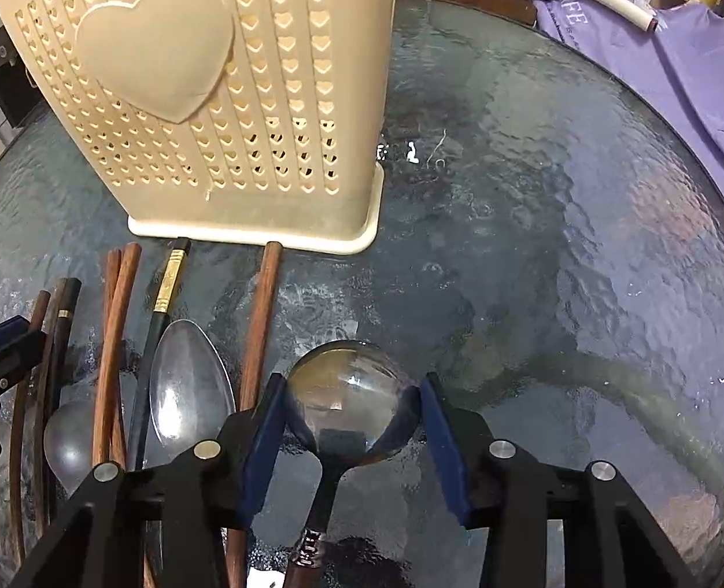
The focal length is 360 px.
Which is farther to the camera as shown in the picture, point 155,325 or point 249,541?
point 155,325

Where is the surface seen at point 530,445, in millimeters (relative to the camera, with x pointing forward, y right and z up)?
(120, 67, -60)

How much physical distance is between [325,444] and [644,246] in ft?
0.703

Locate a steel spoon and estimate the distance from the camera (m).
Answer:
(191, 380), 0.107 m

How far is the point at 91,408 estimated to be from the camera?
0.115 meters

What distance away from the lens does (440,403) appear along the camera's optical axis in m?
0.098

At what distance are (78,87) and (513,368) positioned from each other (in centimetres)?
19.9

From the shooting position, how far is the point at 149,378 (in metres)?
0.122

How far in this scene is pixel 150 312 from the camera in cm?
14.1

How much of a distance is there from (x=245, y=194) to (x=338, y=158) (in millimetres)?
44

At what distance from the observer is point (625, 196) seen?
0.189 meters

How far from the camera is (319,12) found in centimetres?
6.5

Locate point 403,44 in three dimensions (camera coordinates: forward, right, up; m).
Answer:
(0.277, 0.041, 0.238)

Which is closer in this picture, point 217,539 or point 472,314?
point 217,539

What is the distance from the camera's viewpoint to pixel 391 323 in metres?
0.143

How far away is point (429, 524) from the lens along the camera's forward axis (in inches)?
4.21

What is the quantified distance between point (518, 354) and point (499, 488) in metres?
0.083

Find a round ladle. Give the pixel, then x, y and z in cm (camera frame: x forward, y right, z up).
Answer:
(342, 397), at (10.8, -0.6, -3.2)

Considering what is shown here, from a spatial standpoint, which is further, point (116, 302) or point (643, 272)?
point (643, 272)
